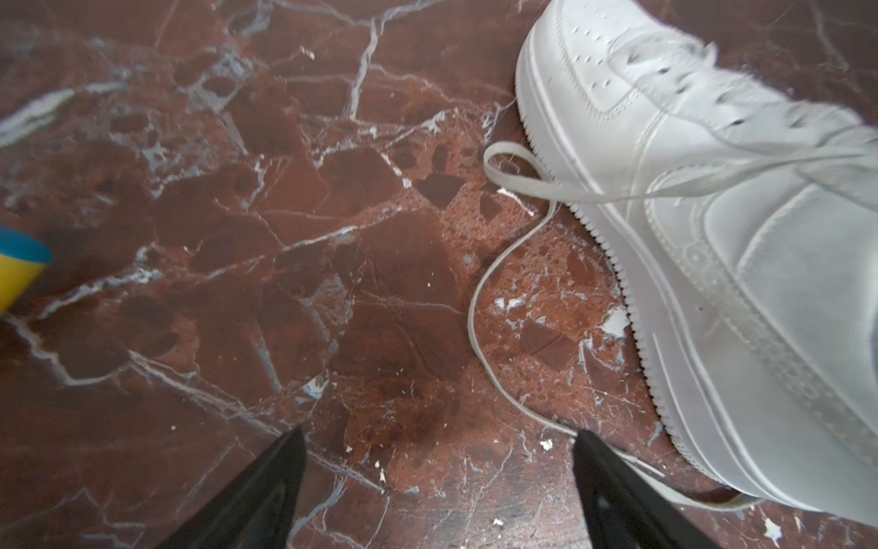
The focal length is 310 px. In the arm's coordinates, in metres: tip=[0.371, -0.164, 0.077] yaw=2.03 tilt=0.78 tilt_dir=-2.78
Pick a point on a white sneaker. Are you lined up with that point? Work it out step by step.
White sneaker: pixel (745, 264)
Where the gripper would land if lowered vertically: (421, 422)
Error right in the image ≈ 0.112 m
Error up in the image ≈ 0.056 m
Image right, in the arm's axes = (cos(yaw), sin(yaw)) = (cos(2.03), sin(2.03)) = (-0.443, 0.896)
Image up, in the arm's axes = (-sin(yaw), cos(yaw)) = (-0.896, -0.443)
Move = error right × image right + error up × image up = 0.112 × (-0.443, 0.896) + 0.056 × (-0.896, -0.443) = (-0.100, 0.076) m
Goal = tip + move = (0.371, -0.164) + (-0.100, 0.076) = (0.271, -0.088) m
Length of the move = √((-0.100)² + 0.076²) = 0.126 m
Lined up (within 0.02 m)? 0.126 ≥ 0.02, so no
